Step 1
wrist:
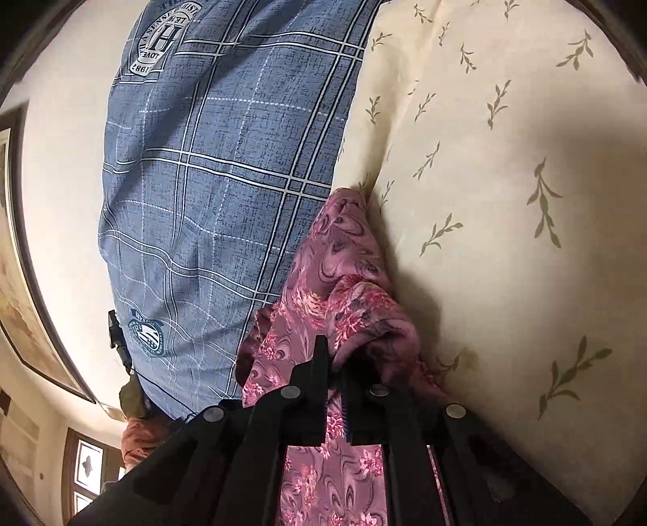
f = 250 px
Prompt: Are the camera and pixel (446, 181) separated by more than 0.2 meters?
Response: No.

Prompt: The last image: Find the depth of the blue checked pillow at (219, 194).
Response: 0.249 meters.

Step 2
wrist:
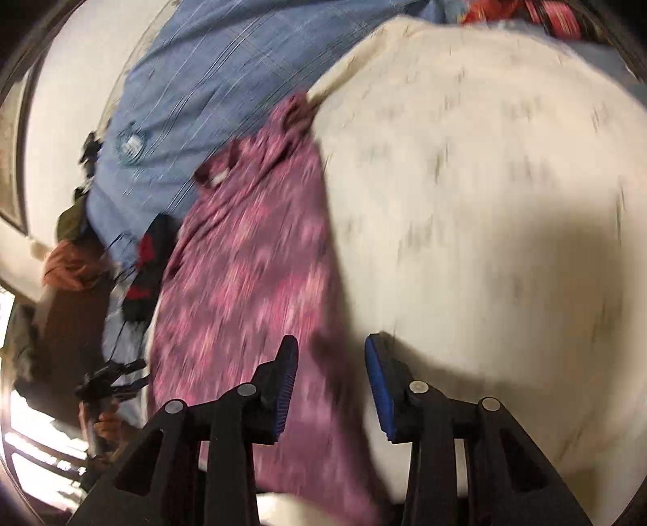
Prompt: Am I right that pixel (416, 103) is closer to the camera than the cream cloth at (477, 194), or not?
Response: No.

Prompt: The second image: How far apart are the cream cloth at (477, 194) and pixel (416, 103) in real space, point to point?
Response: 0.090 meters.

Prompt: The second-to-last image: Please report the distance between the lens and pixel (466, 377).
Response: 0.072 meters.

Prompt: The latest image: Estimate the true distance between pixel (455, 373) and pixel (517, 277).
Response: 0.044 meters.

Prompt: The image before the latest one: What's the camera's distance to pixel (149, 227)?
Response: 0.290 meters.

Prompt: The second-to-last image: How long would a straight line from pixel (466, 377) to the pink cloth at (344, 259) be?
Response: 0.093 meters.

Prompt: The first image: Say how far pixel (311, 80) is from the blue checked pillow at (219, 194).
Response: 0.156 meters.

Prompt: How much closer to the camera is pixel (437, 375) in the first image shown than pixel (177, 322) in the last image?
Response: 0.205 meters.

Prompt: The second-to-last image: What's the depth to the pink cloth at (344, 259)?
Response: 0.144 meters.

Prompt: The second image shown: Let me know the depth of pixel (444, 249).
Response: 0.098 meters.

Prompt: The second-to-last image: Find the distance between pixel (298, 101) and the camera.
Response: 0.192 meters.

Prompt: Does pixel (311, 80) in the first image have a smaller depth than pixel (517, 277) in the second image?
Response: No.

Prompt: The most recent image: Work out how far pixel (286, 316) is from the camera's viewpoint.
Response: 0.147 meters.

